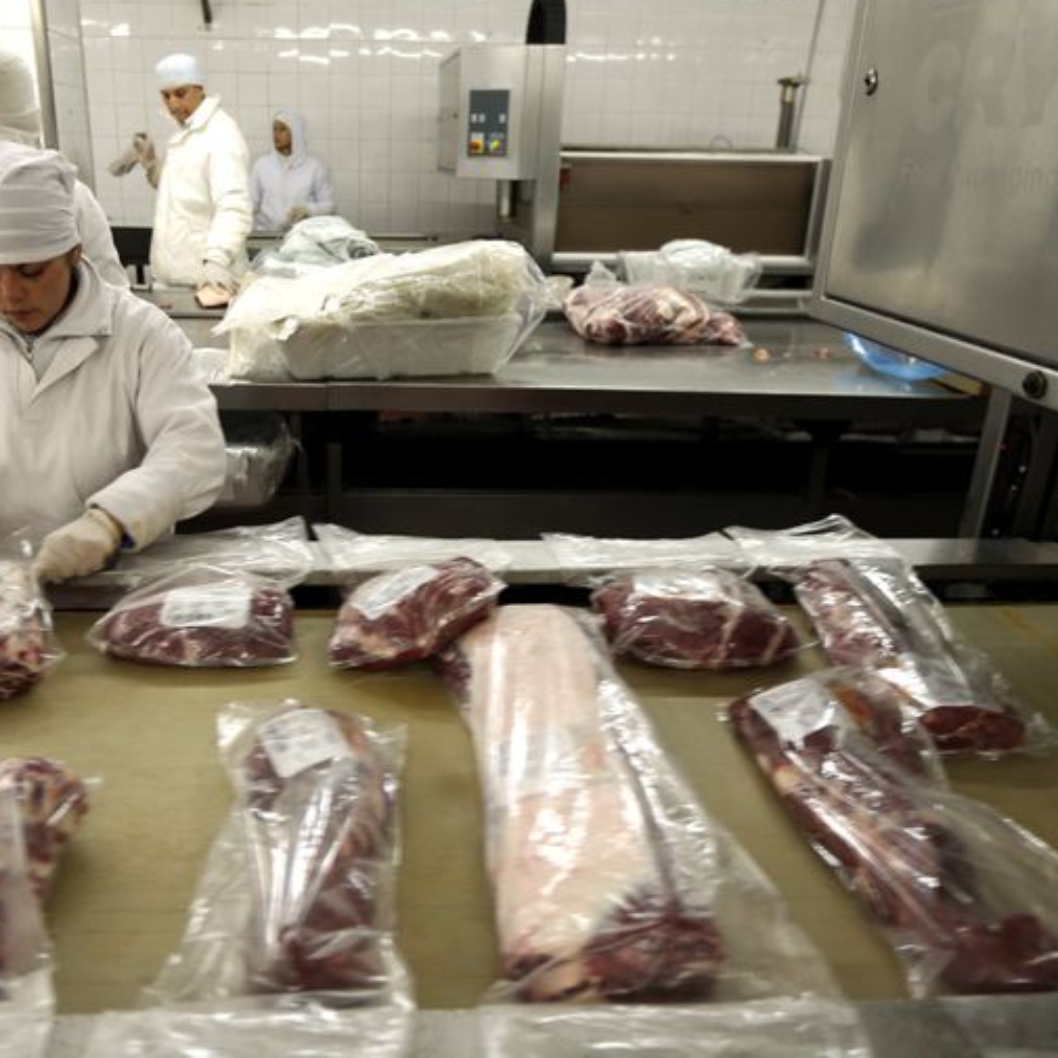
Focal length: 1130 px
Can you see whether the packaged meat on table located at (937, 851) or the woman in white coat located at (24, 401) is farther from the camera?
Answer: woman in white coat
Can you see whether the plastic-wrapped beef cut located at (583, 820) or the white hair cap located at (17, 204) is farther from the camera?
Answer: white hair cap
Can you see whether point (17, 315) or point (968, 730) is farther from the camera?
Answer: point (17, 315)
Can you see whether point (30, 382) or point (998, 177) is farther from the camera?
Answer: point (30, 382)
